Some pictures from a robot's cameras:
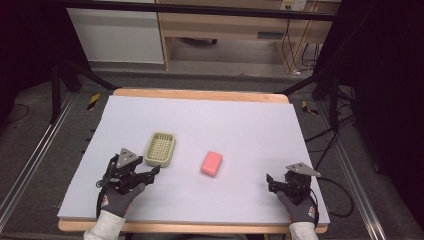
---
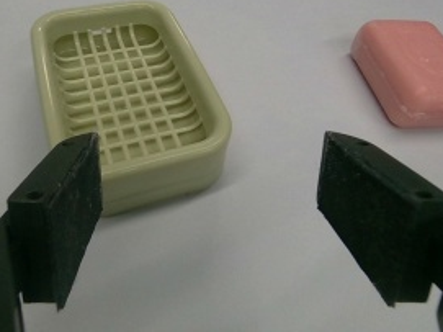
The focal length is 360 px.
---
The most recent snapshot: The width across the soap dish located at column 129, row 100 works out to 8.2 centimetres.
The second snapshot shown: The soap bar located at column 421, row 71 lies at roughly 20.7 centimetres from the camera.
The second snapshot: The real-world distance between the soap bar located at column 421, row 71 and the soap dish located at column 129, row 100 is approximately 17.1 centimetres.
